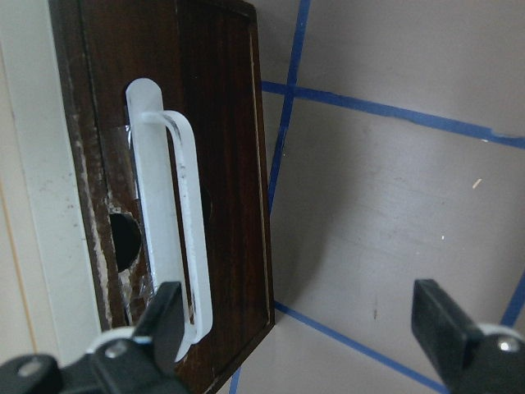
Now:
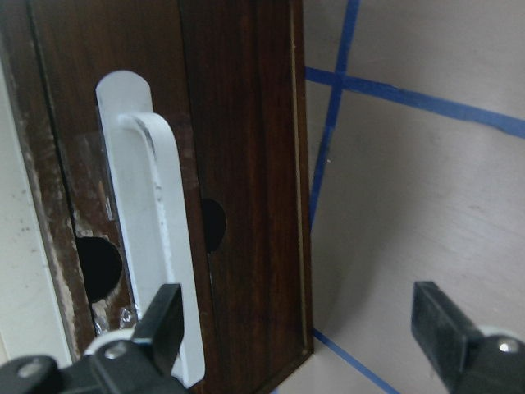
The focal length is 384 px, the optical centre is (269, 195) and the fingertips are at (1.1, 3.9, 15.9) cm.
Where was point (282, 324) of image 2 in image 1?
[252, 298]
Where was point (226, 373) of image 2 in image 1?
[214, 340]
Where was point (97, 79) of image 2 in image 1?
[125, 84]
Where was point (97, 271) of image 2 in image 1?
[122, 244]
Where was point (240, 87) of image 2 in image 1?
[218, 95]
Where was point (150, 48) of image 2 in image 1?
[159, 62]
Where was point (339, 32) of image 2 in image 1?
[289, 54]
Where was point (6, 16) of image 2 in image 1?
[67, 33]
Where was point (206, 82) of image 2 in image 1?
[195, 90]
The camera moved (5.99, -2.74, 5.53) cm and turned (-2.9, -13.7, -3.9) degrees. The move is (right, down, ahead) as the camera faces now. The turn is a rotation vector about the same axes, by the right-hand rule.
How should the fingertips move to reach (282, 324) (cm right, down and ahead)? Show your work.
In image 1: (252, 298)
Lens distortion: small
Corrected for the turn = (252, 298) rotated by (2.9, 13.7, 3.9) degrees = (338, 281)
Shift in x = 338 - 282 = 56 px
Pixels from centre = 338 - 269 = 69 px
Depth = (focal length × move right - pixels from centre × move ahead) / shift = (384 × 5.99 - 69 × 5.53) / 56 = (2300.16 - 381.57) / 56 = 1918.59 / 56 = 34.3 cm
Right of the camera = (x - centre x) × depth / focal length = (282 - 269) × 34.3 / 384 = 1.2 cm
Down from the camera = (y - centre y) × depth / focal length = (324 - 195) × 34.3 / 384 = 11.5 cm
Offset = (right, down, depth) - fingertips = (1.2, 11.5, 34.3) - (1.1, 3.9, 15.9) = (0.1, 7.6, 18.4) cm
Would closing now pinch that exact spot? no
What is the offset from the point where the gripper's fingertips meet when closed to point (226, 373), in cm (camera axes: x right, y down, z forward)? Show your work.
In image 1: (214, 340)
Lens distortion: small
Corrected for the turn = (214, 340) rotated by (2.9, 13.7, 3.9) degrees = (298, 316)
Shift in x = 298 - 226 = 72 px
Pixels from centre = 298 - 269 = 29 px
Depth = (focal length × move right - pixels from centre × move ahead) / shift = (384 × 5.99 - 29 × 5.53) / 72 = (2300.16 - 160.37) / 72 = 2139.79 / 72 = 29.7 cm
Right of the camera = (x - centre x) × depth / focal length = (226 - 269) × 29.7 / 384 = -3.3 cm
Down from the camera = (y - centre y) × depth / focal length = (373 - 195) × 29.7 / 384 = 13.8 cm
Offset = (right, down, depth) - fingertips = (-3.3, 13.8, 29.7) - (1.1, 3.9, 15.9) = (-4.4, 9.9, 13.8) cm
Would closing now pinch that exact spot? no
